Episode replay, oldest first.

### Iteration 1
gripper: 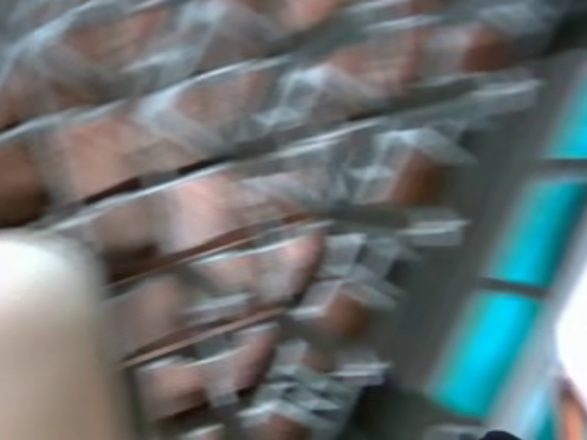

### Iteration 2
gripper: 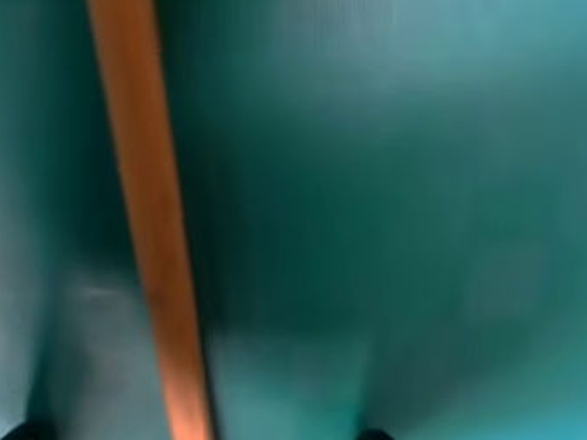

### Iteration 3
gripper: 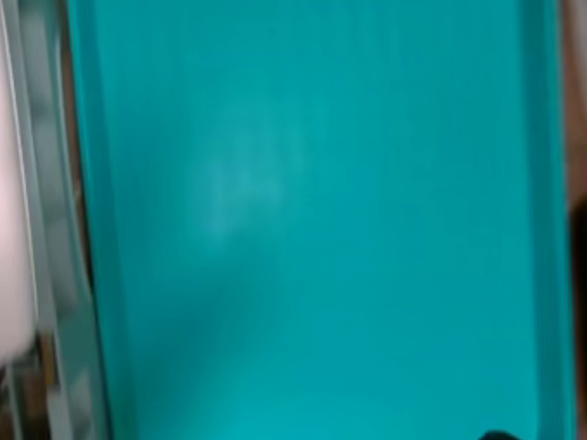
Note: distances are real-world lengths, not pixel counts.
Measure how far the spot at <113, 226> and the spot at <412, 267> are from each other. Between the spot at <113, 226> and the spot at <412, 267>, the distance is 19.8 cm.
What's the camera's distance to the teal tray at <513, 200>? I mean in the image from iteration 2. The distance from the camera to the teal tray at <513, 200> is 8.6 cm.
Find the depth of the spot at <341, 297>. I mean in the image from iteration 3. The spot at <341, 297> has a depth from the camera of 37.7 cm.
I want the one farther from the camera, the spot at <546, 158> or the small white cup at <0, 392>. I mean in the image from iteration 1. Measured from the camera, the farther of the spot at <546, 158> and the small white cup at <0, 392> is the spot at <546, 158>.
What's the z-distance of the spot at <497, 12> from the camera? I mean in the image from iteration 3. The z-distance from the camera to the spot at <497, 12> is 40.0 cm.
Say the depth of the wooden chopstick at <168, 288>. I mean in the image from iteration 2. The camera depth at the wooden chopstick at <168, 288> is 8.2 cm.
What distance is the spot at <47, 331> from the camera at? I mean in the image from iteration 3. The spot at <47, 331> is at a depth of 24.1 cm.
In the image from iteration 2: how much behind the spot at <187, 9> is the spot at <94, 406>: The spot at <94, 406> sits deeper in the scene than the spot at <187, 9>, by 2.0 cm.
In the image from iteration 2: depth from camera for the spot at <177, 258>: The camera sees the spot at <177, 258> at a depth of 8.0 cm.
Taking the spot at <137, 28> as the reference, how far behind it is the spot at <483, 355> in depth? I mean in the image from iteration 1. The distance from the camera to the spot at <483, 355> minus the distance to the spot at <137, 28> comes out to 8.4 cm.
